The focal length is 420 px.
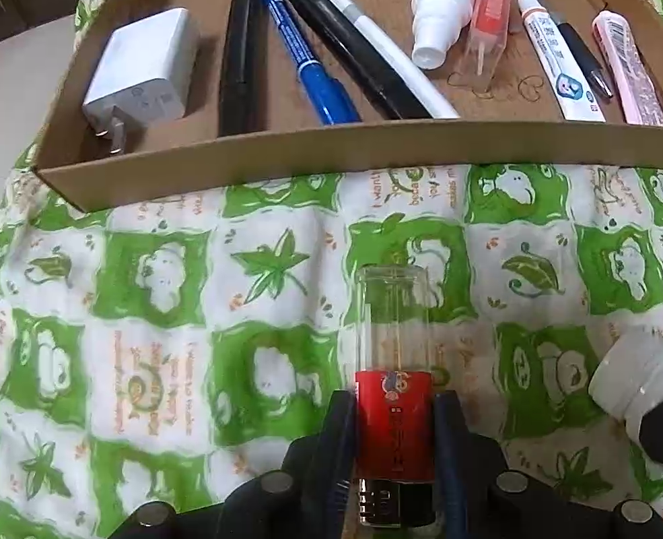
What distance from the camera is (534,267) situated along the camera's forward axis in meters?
0.137

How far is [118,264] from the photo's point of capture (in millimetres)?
140

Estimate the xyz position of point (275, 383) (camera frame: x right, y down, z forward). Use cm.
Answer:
(-1.8, 3.4, 12.2)

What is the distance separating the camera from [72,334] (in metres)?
0.128

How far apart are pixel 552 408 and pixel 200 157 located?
0.143 meters

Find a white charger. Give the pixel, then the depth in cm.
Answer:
(141,66), 15.0 cm

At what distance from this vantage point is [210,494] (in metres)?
0.109

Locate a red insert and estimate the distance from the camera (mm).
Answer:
[490, 23], 156 mm

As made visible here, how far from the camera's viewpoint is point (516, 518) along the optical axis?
63mm

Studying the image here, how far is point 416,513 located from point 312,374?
0.052 m

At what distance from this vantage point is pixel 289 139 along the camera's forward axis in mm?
127

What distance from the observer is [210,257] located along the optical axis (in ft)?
0.462

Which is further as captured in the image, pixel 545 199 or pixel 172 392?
pixel 545 199

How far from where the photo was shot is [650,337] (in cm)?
10.0

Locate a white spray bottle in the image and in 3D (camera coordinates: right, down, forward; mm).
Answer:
(439, 5), at (44, -120, 155)

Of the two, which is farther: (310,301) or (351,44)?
(351,44)

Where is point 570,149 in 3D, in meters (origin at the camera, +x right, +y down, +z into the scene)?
(0.092, -0.049, 0.139)

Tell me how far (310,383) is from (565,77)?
0.175m

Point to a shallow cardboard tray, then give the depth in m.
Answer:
(386, 149), 0.138 m

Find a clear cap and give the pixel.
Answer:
(394,320)

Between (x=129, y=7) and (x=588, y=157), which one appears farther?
(x=129, y=7)

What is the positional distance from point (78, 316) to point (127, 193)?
0.050 meters
